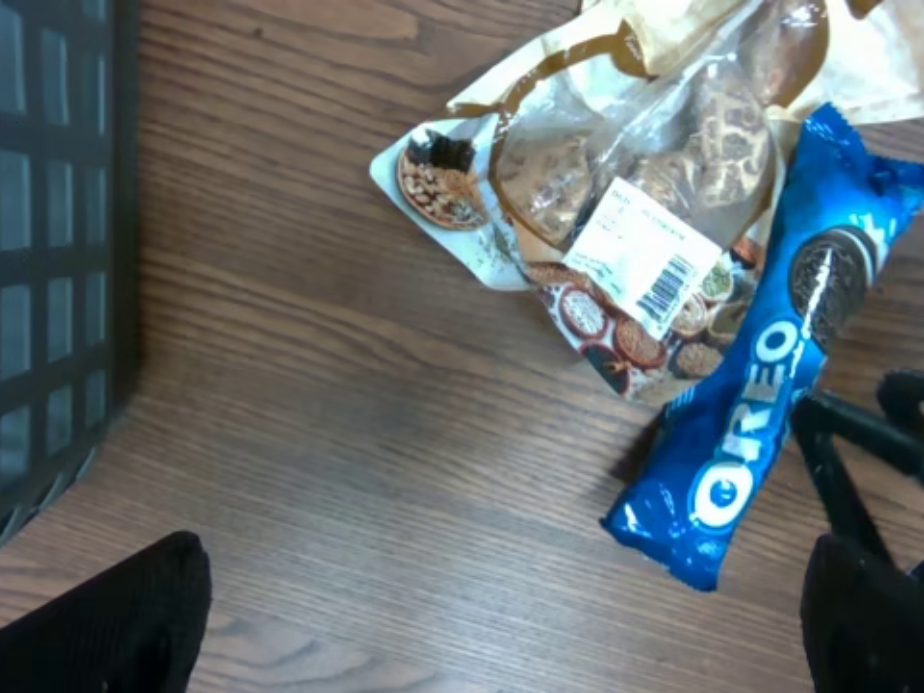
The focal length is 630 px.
In the tool frame, the up-or-down offset from the tool line to the blue Oreo pack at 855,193 is 2.3 cm up.
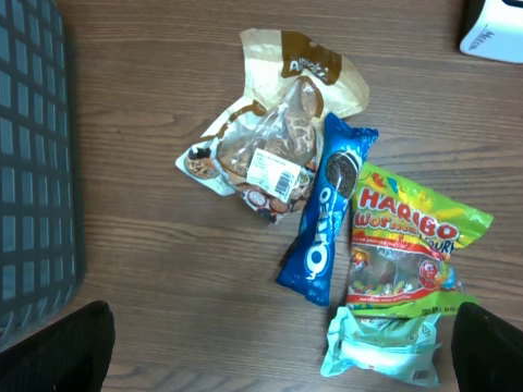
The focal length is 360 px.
In the tool frame, the up-or-down offset from the tool line to the pale green packet at 389,346 is 20.8 cm down.
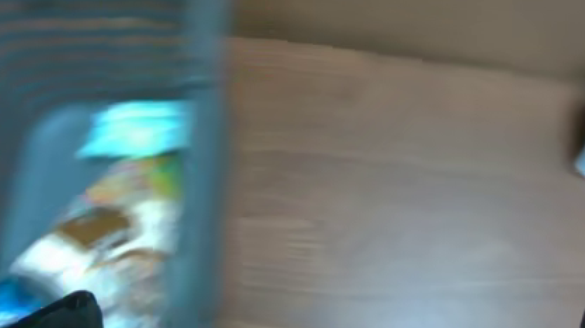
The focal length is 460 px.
In the tool frame, the up-or-down offset from the tool line to the grey basket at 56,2 is 1.8 cm up.
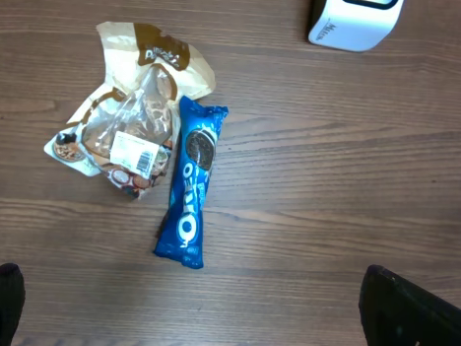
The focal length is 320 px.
In the tool frame, the up-or-down offset from the tool line to the white scanner is 7.1 cm up.
